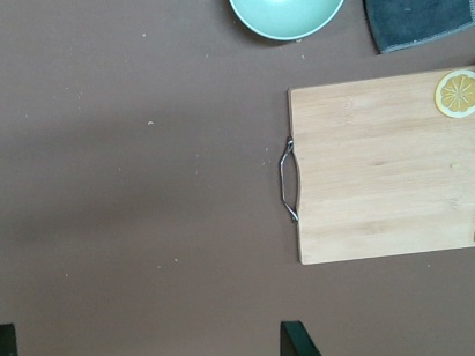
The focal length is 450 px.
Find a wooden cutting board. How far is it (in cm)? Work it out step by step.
Position in the image: (391, 171)
Edges: (411, 74), (430, 250)
Span in pixels = √((430 - 411)² + (250 - 74)²) = 177 px
Real span ≈ 23.5 cm
Distance = focal length × real span / span in pixels = 450 × 23.5 / 177 = 59.7 cm
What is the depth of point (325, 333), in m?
0.638
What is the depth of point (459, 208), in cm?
57.6
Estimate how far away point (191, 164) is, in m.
0.582
